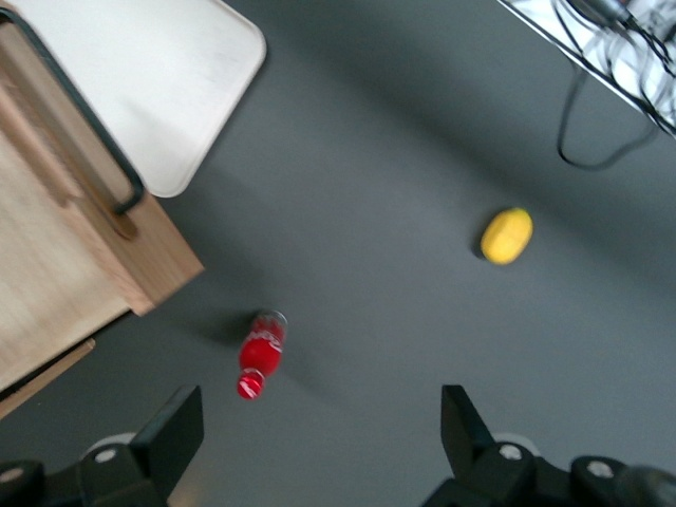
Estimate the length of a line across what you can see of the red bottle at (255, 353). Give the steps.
True span ≈ 5.2 cm
Edge pixels: (240, 350), (280, 359)
Span in pixels = √((280 - 240)² + (359 - 350)²) = 41 px
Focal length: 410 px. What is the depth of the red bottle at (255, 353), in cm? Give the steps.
Depth = focal length · true span / span in pixels = 410 · 5.2 / 41 = 52.0 cm
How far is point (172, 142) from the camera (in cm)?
56.4
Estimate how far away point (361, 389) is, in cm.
66.6
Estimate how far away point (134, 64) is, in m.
0.540
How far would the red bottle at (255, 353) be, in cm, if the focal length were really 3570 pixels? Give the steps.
Depth = focal length · true span / span in pixels = 3570 · 5.2 / 41 = 452.8 cm
